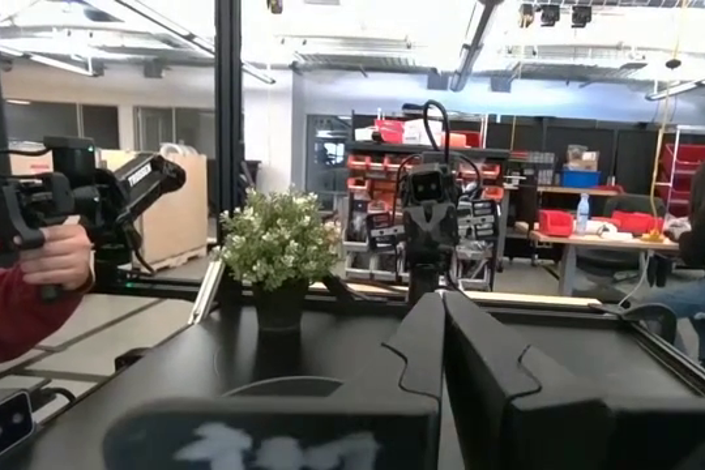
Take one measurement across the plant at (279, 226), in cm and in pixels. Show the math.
True size ≈ 13.6 cm
Endpoints: (276, 288), (282, 193)
Apparent size = √((282 - 276)² + (288 - 193)²) = 95 px
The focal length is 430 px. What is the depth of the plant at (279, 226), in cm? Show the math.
Depth = focal length · true size / apparent size = 430 · 13.6 / 95 = 61.6 cm
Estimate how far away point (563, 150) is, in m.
3.745
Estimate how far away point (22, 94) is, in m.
4.431
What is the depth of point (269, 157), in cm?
478.5
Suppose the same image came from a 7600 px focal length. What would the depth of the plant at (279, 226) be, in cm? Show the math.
Depth = focal length · true size / apparent size = 7600 · 13.6 / 95 = 1088.0 cm
